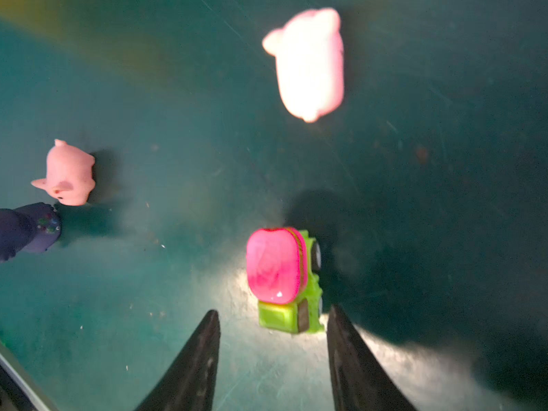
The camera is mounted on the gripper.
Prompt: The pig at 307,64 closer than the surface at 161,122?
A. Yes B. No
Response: A

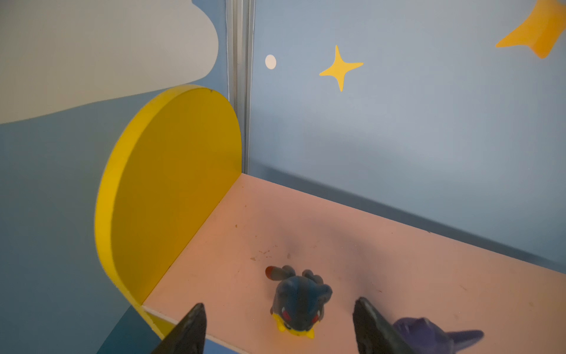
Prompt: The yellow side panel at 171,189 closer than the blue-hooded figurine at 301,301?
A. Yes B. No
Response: B

